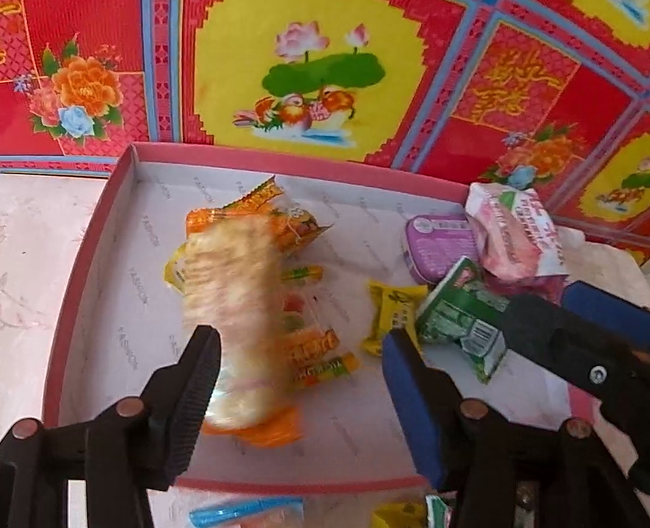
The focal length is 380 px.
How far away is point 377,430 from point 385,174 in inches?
5.87

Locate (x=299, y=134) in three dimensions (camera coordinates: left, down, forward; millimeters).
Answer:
(14, -72, 199)

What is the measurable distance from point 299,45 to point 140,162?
0.12 m

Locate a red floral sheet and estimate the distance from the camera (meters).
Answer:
(314, 5), 0.134 meters

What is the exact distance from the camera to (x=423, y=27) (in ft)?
0.47

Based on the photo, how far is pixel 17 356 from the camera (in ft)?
0.45

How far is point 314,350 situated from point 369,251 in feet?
0.28

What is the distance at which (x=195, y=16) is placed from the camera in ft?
0.43

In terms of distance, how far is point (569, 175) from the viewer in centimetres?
23.6

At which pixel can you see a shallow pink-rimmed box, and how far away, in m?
(83, 273), 0.149 m

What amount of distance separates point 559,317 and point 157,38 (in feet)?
0.64

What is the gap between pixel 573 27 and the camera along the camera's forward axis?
0.442 ft

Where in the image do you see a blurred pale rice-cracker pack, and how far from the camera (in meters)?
(231, 310), 0.144 meters

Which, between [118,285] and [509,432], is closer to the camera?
[509,432]

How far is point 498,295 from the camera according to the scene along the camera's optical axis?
189 millimetres

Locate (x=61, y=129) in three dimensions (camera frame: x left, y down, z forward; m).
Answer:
(0.156, -0.078, 0.170)

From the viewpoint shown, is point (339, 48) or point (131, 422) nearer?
point (131, 422)

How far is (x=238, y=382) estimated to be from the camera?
0.13 m

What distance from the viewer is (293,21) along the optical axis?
14.0 cm
